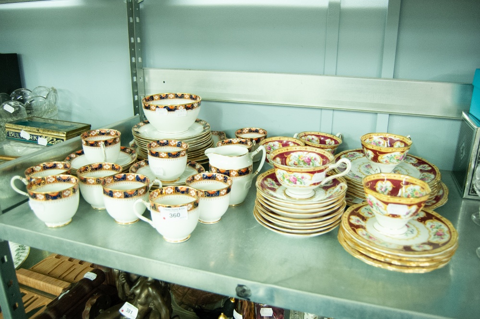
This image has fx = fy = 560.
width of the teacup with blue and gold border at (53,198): 3 in
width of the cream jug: 4 in
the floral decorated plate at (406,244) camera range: 30 in
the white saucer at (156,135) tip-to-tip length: 6 in
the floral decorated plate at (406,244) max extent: 6 in
